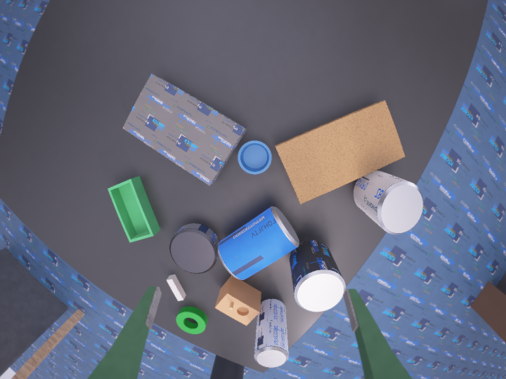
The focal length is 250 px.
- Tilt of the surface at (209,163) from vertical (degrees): 90°
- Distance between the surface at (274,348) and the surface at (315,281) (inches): 4.8 inches
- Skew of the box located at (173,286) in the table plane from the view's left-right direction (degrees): 70°
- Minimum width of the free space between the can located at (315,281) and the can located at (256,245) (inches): 0.6 inches
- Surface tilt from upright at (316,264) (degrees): 0°
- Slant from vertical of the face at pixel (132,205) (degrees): 90°
